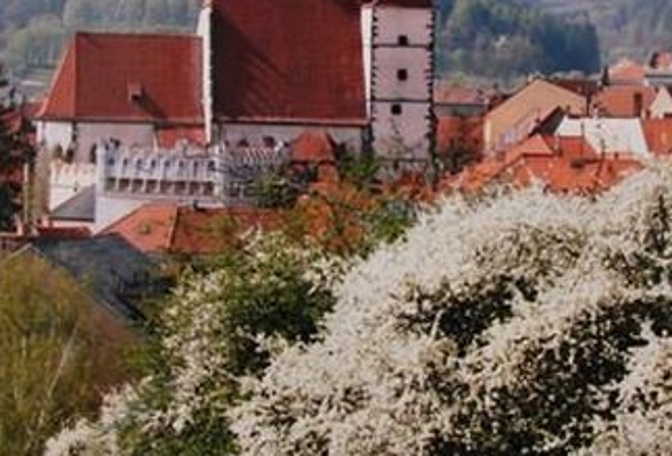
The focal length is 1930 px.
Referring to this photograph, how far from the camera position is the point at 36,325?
3047cm

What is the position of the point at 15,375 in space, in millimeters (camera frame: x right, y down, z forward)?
(-4581, 2105, 27991)

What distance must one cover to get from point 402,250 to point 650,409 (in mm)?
3607

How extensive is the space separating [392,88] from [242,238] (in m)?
48.9

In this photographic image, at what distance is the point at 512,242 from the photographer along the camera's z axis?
16469 millimetres

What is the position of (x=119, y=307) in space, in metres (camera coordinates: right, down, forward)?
(-3.84, 1.40, 34.56)

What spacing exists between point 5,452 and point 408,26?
4521 centimetres

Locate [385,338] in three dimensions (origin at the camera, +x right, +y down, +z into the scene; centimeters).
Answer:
(42, 92, 1614)

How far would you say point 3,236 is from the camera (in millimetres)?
44081

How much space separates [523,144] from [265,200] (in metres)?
40.3

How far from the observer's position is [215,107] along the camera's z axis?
70936 millimetres

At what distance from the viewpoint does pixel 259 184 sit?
2831 cm

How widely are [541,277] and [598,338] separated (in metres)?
0.99

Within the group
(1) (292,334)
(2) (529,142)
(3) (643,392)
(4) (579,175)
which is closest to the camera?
(3) (643,392)

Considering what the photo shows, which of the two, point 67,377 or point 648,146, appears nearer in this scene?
point 67,377

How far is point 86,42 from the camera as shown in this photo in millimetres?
74640

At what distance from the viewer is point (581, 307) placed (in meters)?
15.2

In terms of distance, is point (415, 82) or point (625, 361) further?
point (415, 82)

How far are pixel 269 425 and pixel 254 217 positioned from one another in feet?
30.9

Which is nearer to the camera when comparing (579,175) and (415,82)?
(579,175)

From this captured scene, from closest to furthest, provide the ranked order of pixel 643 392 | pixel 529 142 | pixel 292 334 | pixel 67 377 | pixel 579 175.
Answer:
pixel 643 392 < pixel 292 334 < pixel 67 377 < pixel 579 175 < pixel 529 142

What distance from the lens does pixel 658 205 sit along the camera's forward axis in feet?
51.8

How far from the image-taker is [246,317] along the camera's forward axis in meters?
20.5
